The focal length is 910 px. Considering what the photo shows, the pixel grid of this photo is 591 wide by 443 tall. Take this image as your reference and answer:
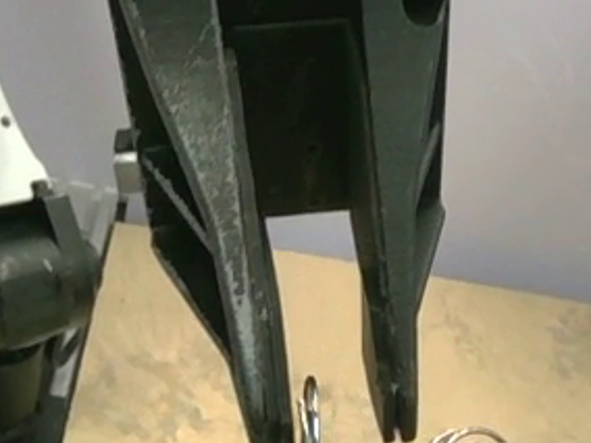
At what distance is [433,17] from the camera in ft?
0.56

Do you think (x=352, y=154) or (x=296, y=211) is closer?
(x=352, y=154)

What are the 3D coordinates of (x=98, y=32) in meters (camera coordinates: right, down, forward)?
(-0.152, -0.146, 0.720)

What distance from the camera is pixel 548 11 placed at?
72.0 centimetres

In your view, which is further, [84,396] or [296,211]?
[84,396]

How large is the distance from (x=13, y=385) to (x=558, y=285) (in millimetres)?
541

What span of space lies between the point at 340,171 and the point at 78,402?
1.322 feet

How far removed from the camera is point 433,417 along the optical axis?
637mm

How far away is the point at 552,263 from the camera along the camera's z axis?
83.8 centimetres

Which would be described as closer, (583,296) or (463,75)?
(463,75)

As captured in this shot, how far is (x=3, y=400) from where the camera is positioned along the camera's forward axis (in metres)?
0.49

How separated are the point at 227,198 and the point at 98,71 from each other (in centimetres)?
60.3

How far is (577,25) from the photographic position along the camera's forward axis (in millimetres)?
728

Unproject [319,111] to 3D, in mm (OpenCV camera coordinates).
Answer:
(6, -25, 207)

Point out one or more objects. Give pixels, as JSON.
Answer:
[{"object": "small split ring", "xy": [311, 404]}]

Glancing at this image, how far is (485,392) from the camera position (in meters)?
0.67

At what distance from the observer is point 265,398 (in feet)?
0.52

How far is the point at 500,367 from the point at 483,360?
0.046 feet
